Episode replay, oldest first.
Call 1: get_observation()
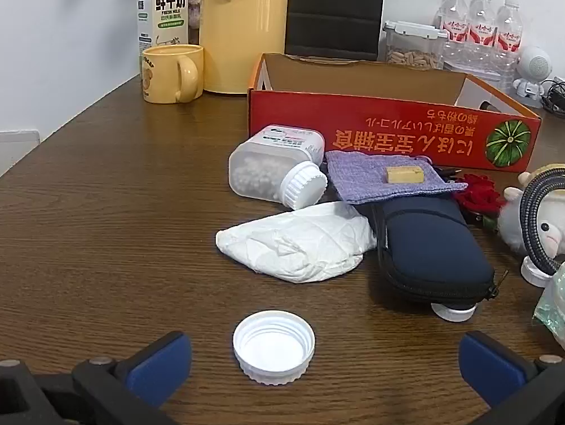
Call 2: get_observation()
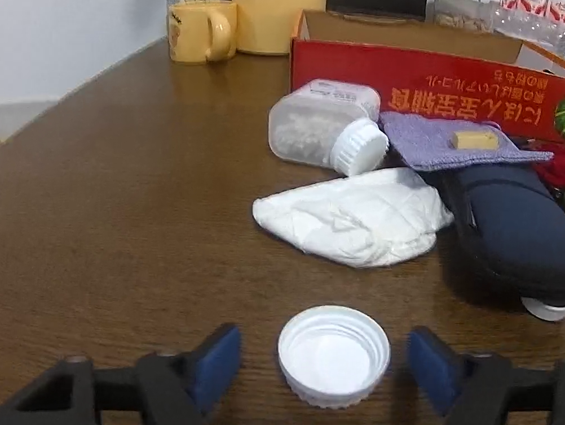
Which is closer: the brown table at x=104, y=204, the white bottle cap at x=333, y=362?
the white bottle cap
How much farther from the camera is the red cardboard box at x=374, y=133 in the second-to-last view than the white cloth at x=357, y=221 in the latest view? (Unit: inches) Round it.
8 inches
